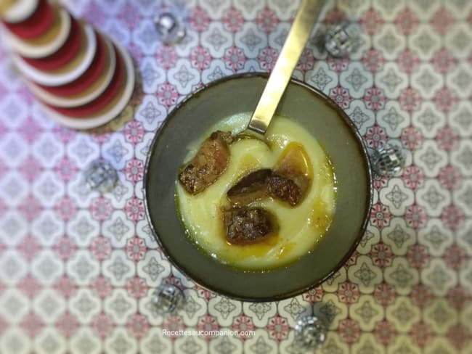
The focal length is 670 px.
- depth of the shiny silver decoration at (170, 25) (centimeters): 50.8
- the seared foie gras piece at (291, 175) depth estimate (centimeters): 46.7
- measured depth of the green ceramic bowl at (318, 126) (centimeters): 46.8
